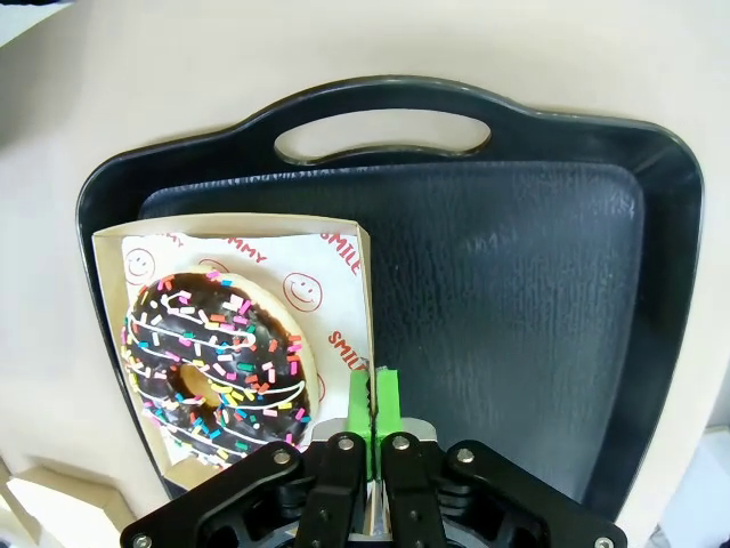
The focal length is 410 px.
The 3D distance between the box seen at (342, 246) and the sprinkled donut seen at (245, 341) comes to 0.051 metres.
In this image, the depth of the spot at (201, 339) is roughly 0.153 metres.
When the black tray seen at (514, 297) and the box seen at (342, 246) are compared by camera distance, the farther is the black tray.
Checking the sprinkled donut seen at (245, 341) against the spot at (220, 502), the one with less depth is the spot at (220, 502).
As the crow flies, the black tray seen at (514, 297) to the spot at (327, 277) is 0.090 metres.
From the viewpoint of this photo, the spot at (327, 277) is 0.151 metres away.
